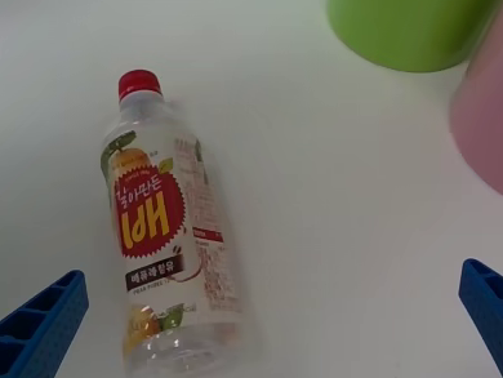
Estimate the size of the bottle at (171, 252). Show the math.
Real size ≈ 21.0 cm
Edge pixels: (151, 72), (186, 374)
Apparent size = √((186 − 151)² + (374 − 72)²) = 304 px
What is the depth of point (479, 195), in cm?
38.8
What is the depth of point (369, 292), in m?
0.341
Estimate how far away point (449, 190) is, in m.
0.390
